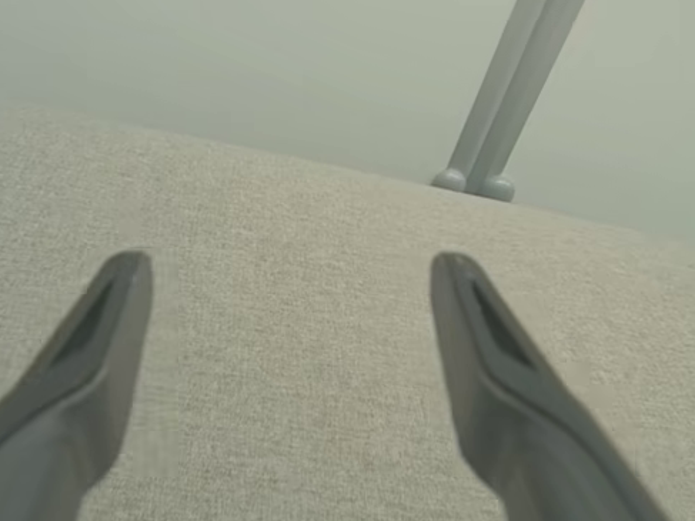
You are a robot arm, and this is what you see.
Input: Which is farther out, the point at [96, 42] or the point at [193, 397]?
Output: The point at [96, 42].
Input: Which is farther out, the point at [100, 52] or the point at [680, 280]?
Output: The point at [100, 52].
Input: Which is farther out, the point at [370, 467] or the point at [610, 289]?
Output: The point at [610, 289].
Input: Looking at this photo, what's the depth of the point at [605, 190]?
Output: 886 millimeters.
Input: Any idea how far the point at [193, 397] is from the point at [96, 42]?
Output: 557 millimeters.
